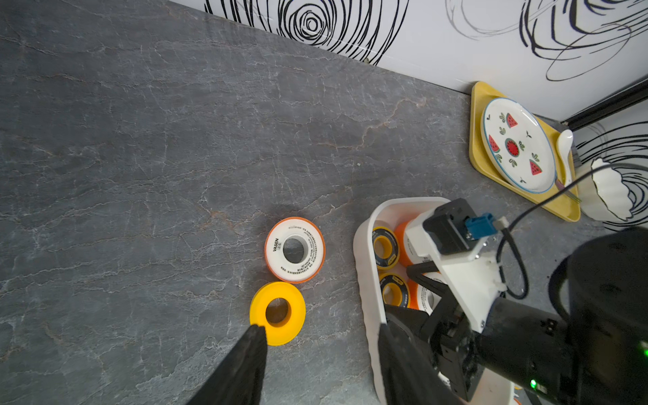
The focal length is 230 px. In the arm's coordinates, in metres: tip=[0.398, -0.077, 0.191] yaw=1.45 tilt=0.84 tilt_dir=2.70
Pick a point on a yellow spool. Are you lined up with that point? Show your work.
Yellow spool: at (296, 315)
Going straight down, the gripper lands at: (270, 304)
Gap right in the image ≈ 0.027 m
Gap up in the image ≈ -0.011 m
Image right, in the arm's axes = (cos(yaw), sin(yaw)) = (cos(1.45), sin(1.45)) = (0.121, 0.993)
Image up, in the arm's axes = (-sin(yaw), cos(yaw)) = (-0.993, 0.121)
Move = gap right × image right + gap up × image up = 0.027 × (0.121, 0.993) + (-0.011) × (-0.993, 0.121) = (0.014, 0.025) m
Target = tip + move = (0.398, -0.077) + (0.014, 0.025) = (0.412, -0.052) m
Distance to move = √(0.014² + 0.025²) = 0.029 m
Lined up (within 0.02 m)? 0.029 ≥ 0.02, so no
